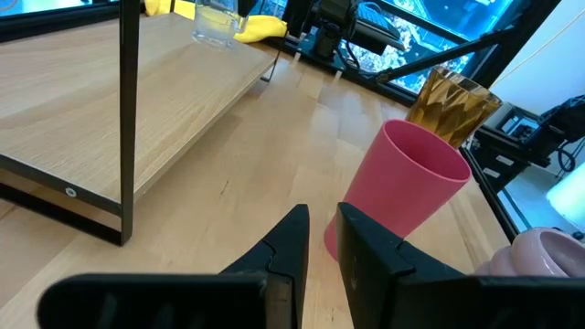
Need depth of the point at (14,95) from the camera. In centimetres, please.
23.4
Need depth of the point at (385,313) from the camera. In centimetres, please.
6.1
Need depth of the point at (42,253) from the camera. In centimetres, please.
20.0
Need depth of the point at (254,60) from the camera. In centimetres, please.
48.0
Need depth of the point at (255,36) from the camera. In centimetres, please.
66.4
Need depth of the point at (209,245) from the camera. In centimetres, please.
25.2
